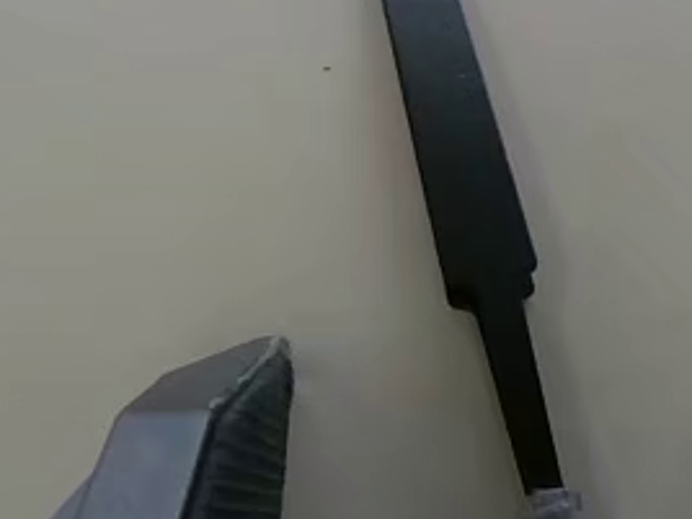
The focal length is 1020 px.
Question: Is the spot at pixel (530, 494) at less than 20 cm from the camera? (yes/no)
Answer: yes

Question: What's the depth to the spot at pixel (677, 468)?
Answer: 9.8 cm

Question: What distance separates the spot at pixel (274, 145) from the camera?
Answer: 12.0 cm

Question: Please tell me the depth of the spot at pixel (657, 375) as seen from the camera.
Answer: 10.3 cm

Question: what is distance of the spot at pixel (419, 96) to the camera
Answer: 12.1 cm

